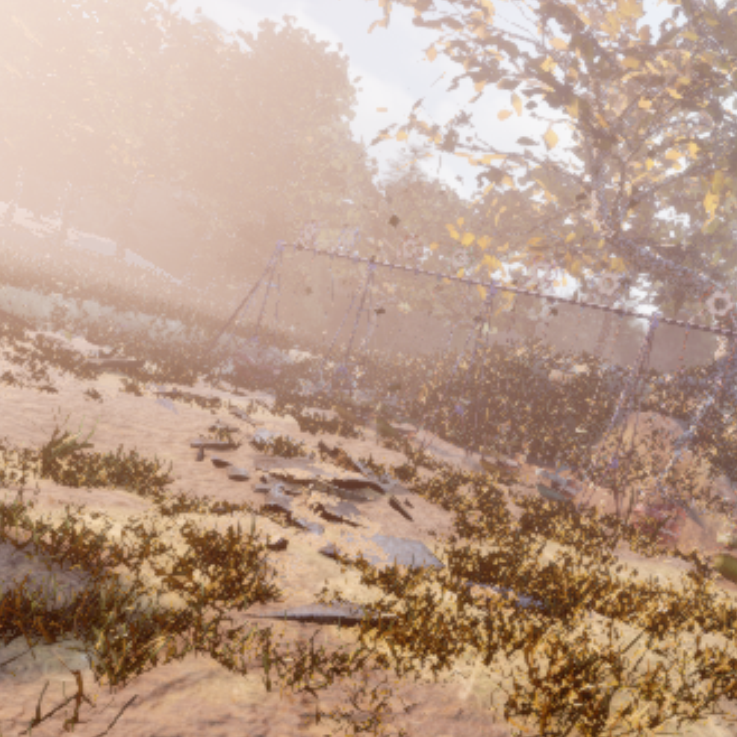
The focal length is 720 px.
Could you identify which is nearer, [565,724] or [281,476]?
[565,724]

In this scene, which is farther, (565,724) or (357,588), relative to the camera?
(357,588)

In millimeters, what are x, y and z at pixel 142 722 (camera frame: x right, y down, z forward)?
(-1646, 2651, 5630)

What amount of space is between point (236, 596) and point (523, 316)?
61.5m

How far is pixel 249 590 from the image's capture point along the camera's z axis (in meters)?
7.90

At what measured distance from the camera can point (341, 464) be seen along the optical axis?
1754cm

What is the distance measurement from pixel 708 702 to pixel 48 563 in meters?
7.46

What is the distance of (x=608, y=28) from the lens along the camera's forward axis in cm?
3079

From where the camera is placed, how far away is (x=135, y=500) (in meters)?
11.3

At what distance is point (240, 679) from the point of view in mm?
6539

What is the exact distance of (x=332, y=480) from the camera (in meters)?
15.3

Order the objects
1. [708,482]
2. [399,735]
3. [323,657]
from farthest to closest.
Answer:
[708,482] > [323,657] > [399,735]

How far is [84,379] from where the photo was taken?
20.5m

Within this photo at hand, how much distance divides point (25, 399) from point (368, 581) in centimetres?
891

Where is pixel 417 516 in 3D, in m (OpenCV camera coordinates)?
(1.12, 3.11, 15.05)

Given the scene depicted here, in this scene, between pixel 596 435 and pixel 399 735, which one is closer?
pixel 399 735

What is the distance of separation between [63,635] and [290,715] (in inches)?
79.0

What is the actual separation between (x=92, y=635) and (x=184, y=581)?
1.66 meters

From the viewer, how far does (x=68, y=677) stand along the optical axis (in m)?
6.01

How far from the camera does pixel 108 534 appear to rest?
9229mm

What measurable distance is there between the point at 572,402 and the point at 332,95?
50.7 m

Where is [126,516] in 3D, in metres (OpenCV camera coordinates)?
(-3.14, 1.98, 10.05)

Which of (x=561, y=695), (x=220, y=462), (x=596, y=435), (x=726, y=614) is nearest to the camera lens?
(x=561, y=695)
